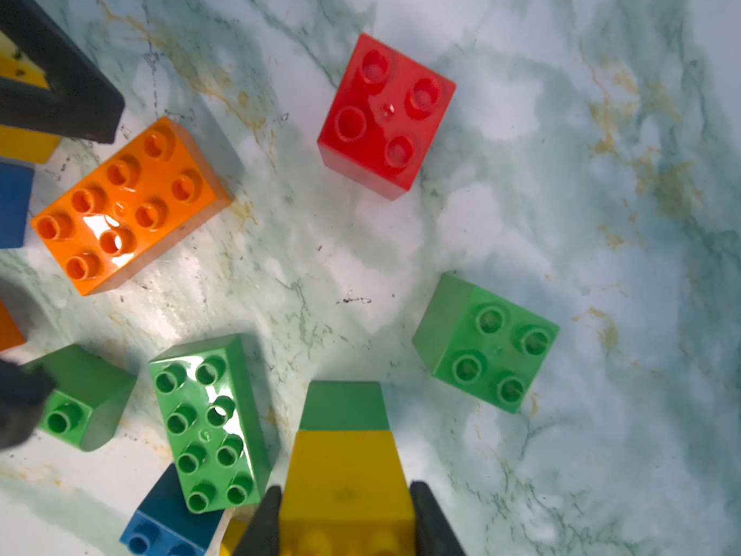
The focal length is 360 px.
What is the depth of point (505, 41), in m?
0.139
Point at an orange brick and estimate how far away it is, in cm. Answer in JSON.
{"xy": [152, 194], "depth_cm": 13.1}
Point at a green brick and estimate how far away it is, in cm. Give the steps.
Location: (482, 344)
Edges: (460, 388), (503, 299)
Apparent size = √((503 − 460)² + (388 − 299)²) = 99 px
Physical size ≈ 3.0 cm
Distance from the camera = focal length × physical size ÷ apparent size = 360 × 3.0 ÷ 99 = 10.9 cm
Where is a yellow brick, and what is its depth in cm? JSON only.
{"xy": [346, 510], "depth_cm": 8.4}
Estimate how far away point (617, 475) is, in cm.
16.6
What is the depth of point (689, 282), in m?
0.152
